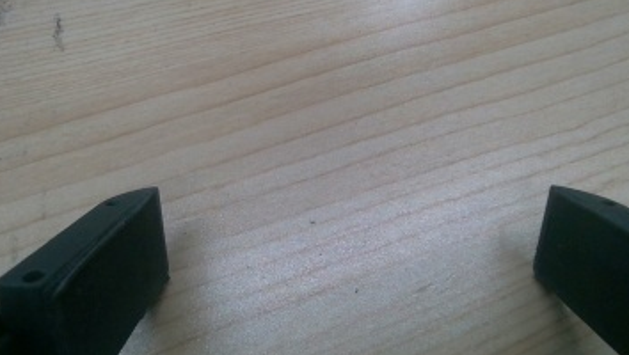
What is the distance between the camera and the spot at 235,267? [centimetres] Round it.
~10 centimetres

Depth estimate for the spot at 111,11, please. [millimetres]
~139 millimetres

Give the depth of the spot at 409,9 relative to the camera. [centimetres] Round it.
~14 centimetres

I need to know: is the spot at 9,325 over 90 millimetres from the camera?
no

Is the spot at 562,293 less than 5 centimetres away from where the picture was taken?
no

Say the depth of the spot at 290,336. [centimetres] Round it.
~9 centimetres

